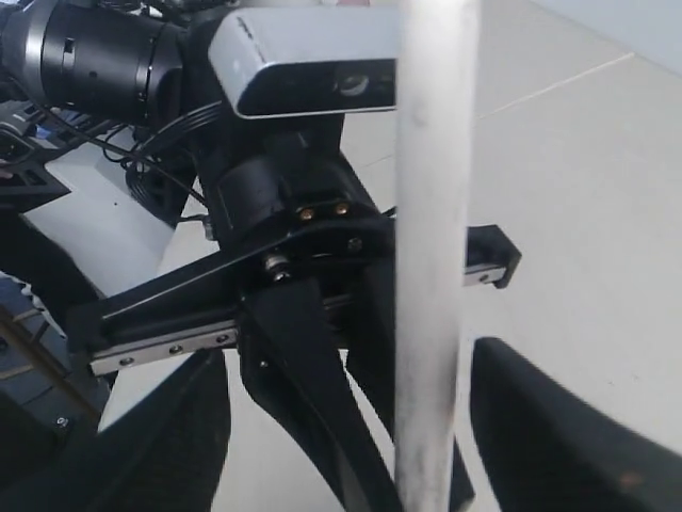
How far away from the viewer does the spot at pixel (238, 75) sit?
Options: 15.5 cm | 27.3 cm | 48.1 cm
15.5 cm
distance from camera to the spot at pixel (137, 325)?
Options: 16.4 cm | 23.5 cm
16.4 cm
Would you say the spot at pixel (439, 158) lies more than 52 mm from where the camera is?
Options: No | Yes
Yes
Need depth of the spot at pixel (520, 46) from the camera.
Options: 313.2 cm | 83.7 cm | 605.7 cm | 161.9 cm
83.7 cm
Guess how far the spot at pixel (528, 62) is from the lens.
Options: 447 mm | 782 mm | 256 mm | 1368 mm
782 mm
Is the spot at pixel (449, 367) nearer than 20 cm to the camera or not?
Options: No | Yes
Yes
